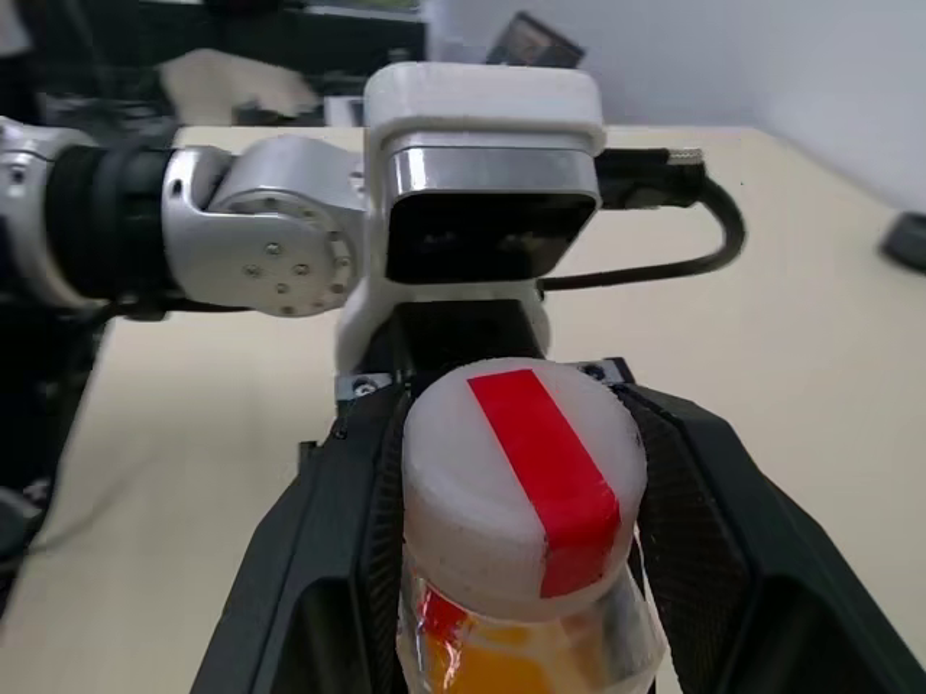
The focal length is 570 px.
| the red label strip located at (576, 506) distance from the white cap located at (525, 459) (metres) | 0.010 |
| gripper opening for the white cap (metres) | 0.034 |
